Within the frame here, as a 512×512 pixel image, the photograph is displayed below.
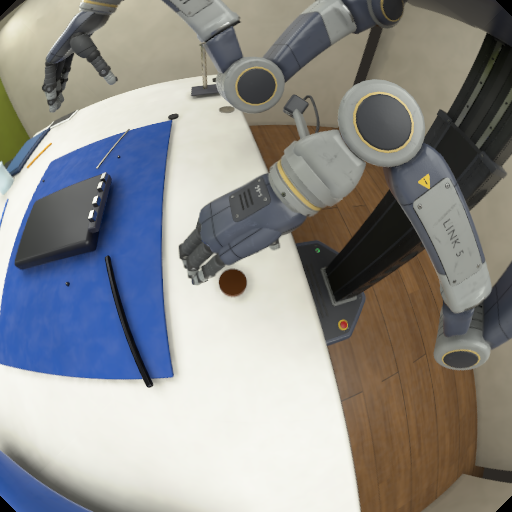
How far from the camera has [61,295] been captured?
0.305m

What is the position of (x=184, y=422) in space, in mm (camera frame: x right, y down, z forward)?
(-113, 264, 249)

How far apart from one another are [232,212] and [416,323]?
148.9 cm

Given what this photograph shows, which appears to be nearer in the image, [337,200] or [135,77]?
[337,200]

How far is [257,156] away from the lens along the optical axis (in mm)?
524

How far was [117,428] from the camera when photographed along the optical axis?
222 millimetres

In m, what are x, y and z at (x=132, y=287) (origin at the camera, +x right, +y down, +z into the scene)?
(-0.222, 0.057, 0.332)

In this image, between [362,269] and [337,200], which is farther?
[362,269]

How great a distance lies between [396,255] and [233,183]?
451 millimetres

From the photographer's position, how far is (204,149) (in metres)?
0.528

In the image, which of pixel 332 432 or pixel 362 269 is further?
pixel 362 269

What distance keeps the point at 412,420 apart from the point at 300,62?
170.6 centimetres

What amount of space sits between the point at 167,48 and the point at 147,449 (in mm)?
2149

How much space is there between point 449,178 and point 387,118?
67 millimetres

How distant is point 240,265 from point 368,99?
1.058ft

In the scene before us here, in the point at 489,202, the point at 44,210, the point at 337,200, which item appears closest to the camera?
the point at 337,200

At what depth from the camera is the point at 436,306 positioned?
3.723 feet

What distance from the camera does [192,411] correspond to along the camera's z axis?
260 mm

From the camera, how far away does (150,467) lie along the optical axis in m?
0.196

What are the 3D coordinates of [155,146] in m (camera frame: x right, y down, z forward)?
(-0.296, -0.322, 0.516)

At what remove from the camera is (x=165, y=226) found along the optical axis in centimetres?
40.6

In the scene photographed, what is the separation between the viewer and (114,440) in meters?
0.208

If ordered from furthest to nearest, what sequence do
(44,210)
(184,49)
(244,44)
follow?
(244,44) → (184,49) → (44,210)
